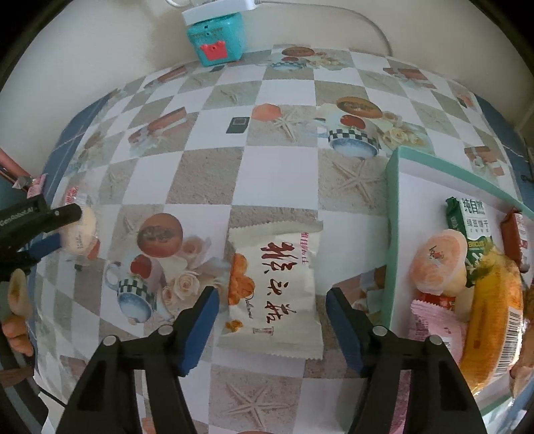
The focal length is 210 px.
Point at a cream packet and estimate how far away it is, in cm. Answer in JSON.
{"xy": [271, 291], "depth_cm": 10.7}
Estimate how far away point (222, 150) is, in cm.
17.7
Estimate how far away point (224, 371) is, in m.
0.121
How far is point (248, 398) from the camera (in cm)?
11.3
